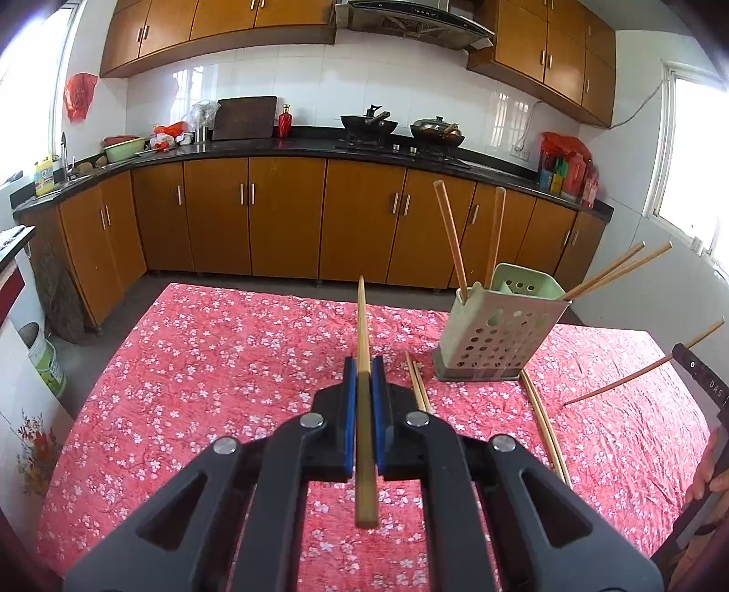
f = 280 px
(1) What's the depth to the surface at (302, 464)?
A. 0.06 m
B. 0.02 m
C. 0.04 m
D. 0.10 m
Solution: A
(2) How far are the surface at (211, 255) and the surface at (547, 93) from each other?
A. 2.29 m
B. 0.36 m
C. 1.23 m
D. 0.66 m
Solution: A
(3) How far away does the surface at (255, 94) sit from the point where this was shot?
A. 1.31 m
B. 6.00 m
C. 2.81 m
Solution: A
